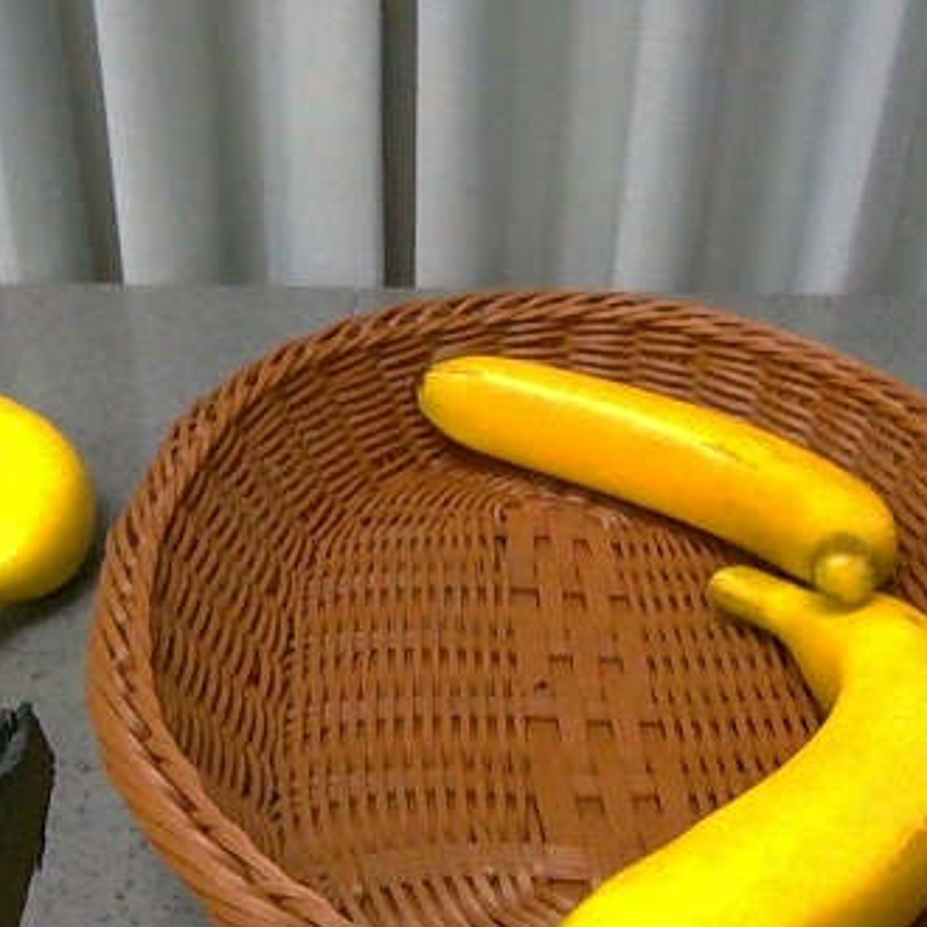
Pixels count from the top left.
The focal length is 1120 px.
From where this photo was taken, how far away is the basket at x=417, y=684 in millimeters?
326 mm.

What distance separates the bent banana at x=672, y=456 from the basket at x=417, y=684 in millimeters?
123 mm.

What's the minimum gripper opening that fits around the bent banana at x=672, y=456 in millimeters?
38 mm.

